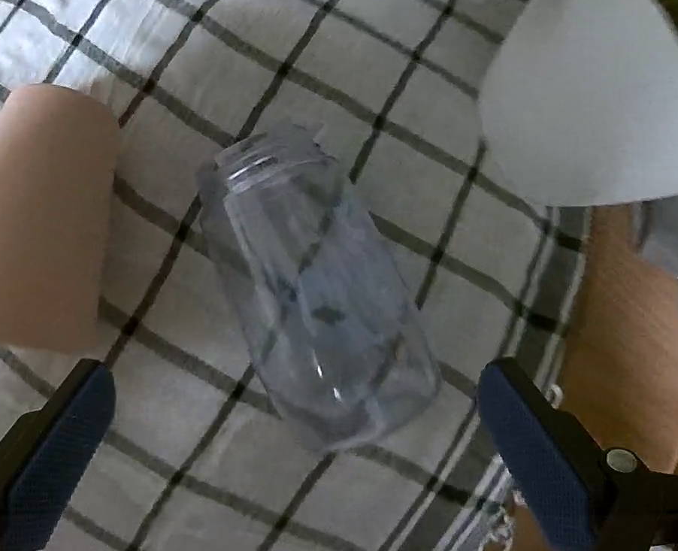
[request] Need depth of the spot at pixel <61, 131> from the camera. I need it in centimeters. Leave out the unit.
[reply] 15.1
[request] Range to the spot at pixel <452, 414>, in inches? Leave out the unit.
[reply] 9.5
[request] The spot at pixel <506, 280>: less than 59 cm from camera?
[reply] Yes
